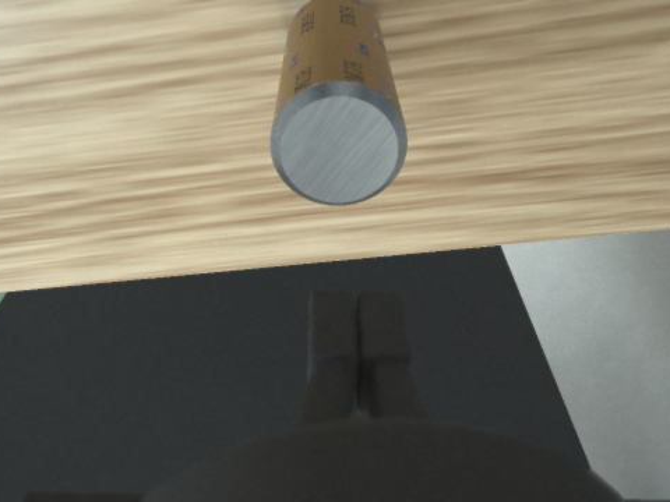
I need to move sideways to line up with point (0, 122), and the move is 0.203 m to the left.
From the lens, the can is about 0.211 m away.
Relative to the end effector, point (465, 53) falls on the right.
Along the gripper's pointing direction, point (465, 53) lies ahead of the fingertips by 0.242 m.
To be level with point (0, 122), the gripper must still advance 0.246 m.
